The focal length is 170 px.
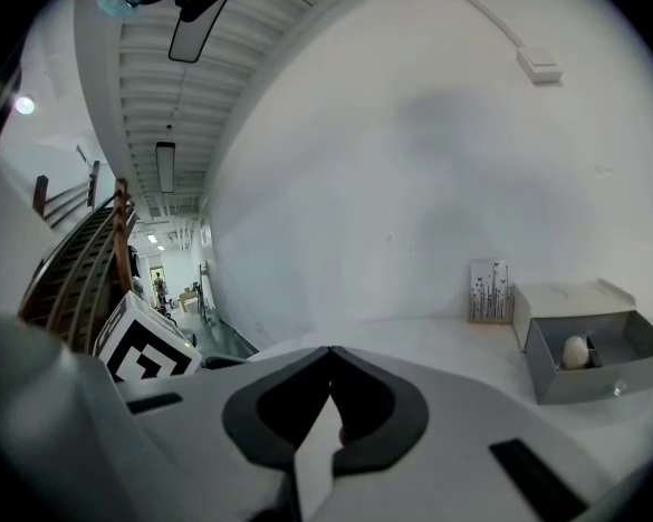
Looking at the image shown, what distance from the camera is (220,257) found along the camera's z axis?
1.84 meters

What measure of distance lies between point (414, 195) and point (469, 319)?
12.91 inches

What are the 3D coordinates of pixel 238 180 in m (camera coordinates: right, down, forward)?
(-0.695, -0.640, 1.176)

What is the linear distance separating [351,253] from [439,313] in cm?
31.8

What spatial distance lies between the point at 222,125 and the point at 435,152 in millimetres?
2251

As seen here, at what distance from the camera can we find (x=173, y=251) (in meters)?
3.05

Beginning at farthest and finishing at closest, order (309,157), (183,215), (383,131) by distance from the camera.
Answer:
(183,215), (309,157), (383,131)

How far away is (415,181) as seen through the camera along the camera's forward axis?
1.239 ft

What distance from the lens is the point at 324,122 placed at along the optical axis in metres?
0.54

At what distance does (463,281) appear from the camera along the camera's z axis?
1.087ft

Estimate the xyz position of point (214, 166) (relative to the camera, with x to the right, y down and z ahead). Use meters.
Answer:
(-1.371, -1.162, 1.707)

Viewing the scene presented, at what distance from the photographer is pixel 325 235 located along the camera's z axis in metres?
0.62

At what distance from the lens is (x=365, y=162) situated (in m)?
0.46

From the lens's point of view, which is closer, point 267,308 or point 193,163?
point 267,308

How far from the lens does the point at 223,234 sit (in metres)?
1.61

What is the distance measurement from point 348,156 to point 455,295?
0.51 m

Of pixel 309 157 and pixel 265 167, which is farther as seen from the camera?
pixel 265 167
